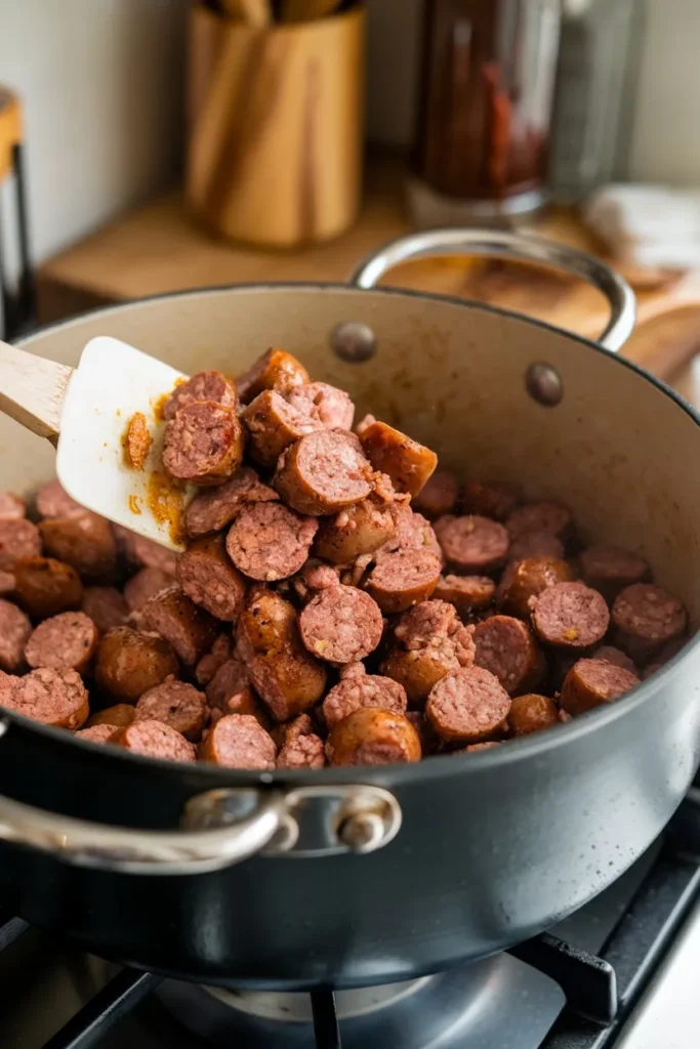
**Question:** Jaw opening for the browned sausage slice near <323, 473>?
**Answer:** 0.03 m

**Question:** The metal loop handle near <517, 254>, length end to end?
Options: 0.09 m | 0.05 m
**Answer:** 0.09 m

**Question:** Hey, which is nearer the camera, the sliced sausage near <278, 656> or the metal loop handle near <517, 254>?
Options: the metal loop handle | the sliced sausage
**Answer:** the sliced sausage

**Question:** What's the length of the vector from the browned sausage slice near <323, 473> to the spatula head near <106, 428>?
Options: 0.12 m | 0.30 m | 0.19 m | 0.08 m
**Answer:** 0.08 m

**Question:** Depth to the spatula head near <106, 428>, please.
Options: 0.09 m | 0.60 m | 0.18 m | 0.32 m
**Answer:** 0.60 m

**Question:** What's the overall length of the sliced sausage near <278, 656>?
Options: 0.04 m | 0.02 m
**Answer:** 0.04 m

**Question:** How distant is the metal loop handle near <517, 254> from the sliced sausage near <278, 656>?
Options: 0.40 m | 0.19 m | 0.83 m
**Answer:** 0.19 m

